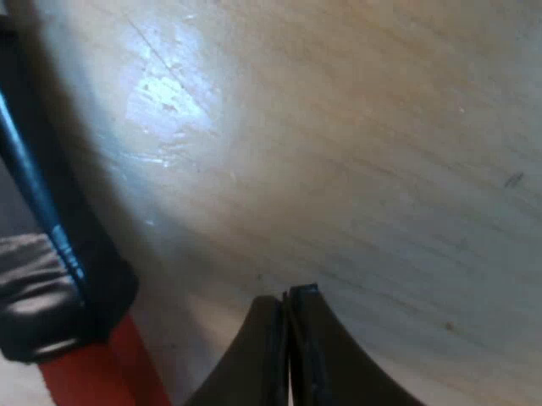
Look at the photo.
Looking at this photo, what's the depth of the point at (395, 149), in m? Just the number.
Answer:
0.13
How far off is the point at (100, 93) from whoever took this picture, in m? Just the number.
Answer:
0.12
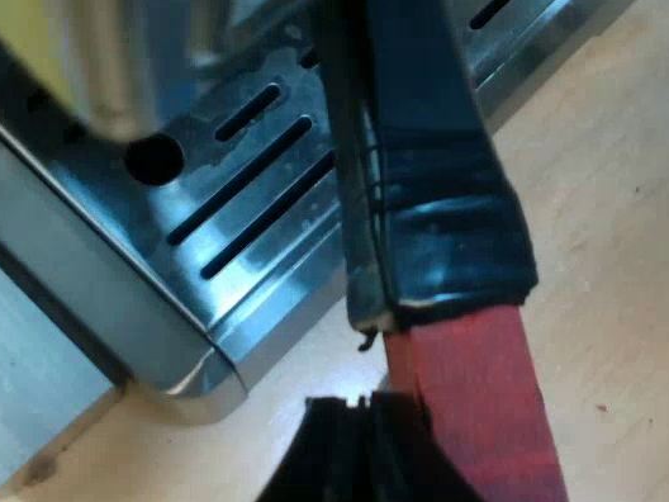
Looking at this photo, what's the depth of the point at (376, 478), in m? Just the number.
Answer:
0.09
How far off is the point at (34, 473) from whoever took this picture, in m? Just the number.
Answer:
0.27
